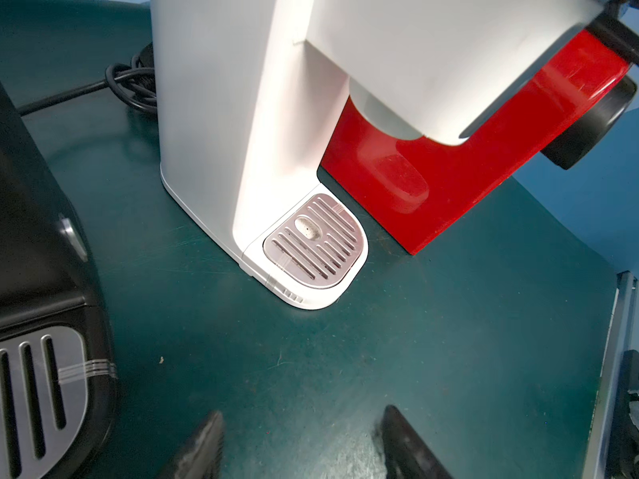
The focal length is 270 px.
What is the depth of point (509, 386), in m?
0.255
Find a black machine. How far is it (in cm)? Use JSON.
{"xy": [20, 390], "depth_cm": 13.3}
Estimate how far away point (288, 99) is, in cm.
14.7
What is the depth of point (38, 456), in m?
0.126
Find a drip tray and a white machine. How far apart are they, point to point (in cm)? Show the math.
Drip tray: at (313, 246), depth ≈ 22.7 cm
White machine: at (257, 64), depth ≈ 12.2 cm
Difference across the image ≈ 8.4 cm
Depth difference = 22.7 - 12.2 = 10.5 cm
Distance = √(difference across the image² + depth difference²) = √(8.4² + 10.5²) = 13.4 cm
